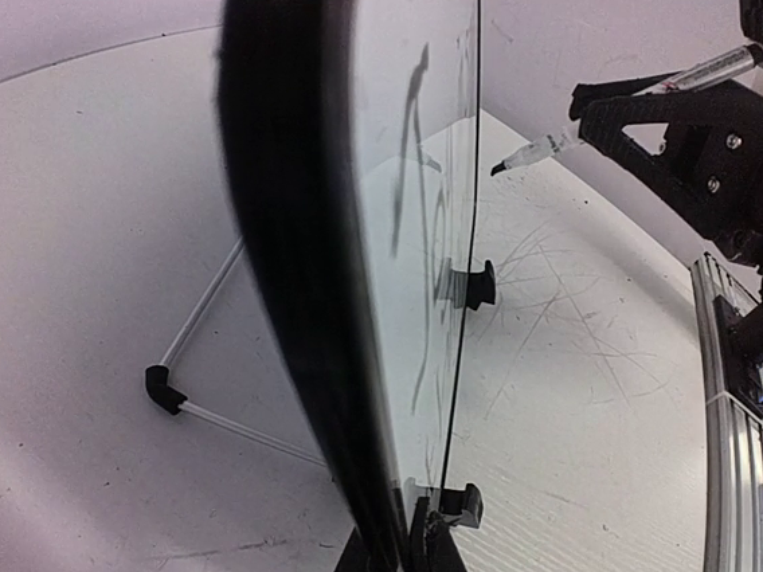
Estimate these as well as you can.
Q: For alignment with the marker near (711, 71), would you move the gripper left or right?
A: right
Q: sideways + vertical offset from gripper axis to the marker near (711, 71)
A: right 13.1 cm, up 11.0 cm
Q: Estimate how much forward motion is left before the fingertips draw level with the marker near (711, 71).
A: 11.5 cm
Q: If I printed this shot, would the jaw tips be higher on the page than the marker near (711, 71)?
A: no
